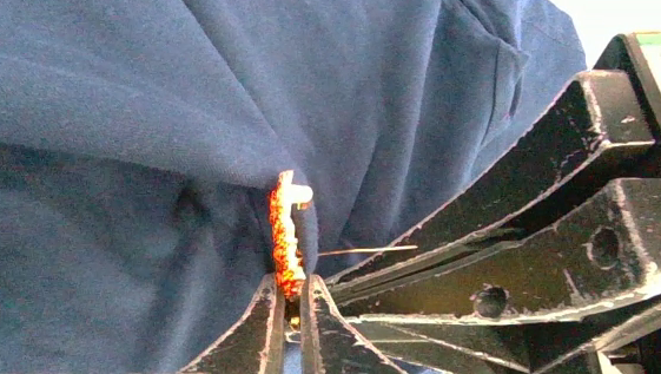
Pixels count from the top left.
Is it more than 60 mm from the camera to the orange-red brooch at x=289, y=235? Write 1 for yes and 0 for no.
1
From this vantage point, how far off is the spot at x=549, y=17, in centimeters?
31 cm
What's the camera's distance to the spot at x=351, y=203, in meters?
0.21 m
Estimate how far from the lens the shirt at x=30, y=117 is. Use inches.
5 in
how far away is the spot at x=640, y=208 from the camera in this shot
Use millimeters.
99 mm
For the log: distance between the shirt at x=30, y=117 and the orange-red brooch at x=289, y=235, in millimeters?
70 mm
